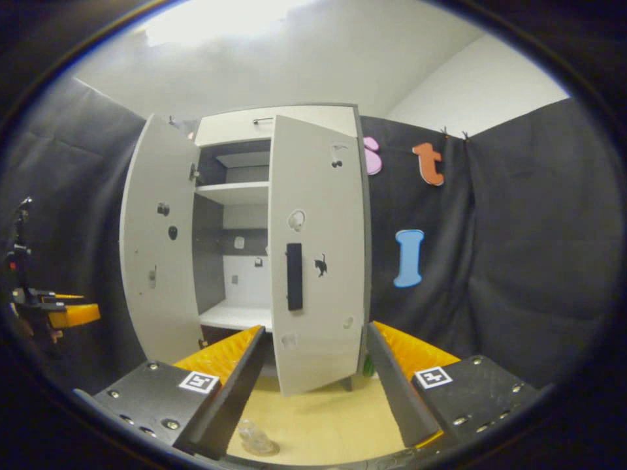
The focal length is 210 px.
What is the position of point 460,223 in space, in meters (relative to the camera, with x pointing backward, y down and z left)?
(-0.948, -0.077, -0.807)

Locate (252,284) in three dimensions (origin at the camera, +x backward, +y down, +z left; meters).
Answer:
(-0.814, 0.230, 0.252)

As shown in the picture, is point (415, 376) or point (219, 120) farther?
point (219, 120)

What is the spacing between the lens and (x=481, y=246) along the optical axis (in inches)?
36.30

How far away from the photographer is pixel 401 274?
3.055ft

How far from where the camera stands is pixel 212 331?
1.863 ft

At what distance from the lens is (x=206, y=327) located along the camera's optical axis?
54.2 cm

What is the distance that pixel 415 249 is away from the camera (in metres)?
0.94

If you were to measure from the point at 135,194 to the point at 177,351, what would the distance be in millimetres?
423

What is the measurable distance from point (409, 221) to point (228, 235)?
2.736ft

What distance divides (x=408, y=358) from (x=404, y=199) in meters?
0.98

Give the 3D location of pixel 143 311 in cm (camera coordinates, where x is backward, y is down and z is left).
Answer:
(-28.4, 16.7, 33.5)

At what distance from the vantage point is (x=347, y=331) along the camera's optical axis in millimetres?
515

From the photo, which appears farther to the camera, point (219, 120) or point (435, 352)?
point (219, 120)

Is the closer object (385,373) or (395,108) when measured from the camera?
(385,373)

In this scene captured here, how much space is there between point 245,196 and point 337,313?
19.86 inches

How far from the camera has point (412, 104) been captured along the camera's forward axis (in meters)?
1.66

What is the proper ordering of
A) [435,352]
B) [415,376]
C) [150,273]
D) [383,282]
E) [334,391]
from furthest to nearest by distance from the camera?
[383,282] > [334,391] > [150,273] > [435,352] > [415,376]

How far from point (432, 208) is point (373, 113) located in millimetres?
2123

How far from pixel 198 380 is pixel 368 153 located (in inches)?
42.07

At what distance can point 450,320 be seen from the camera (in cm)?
94.2

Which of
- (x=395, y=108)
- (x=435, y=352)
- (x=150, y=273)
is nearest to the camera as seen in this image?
(x=435, y=352)

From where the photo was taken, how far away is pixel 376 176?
936mm
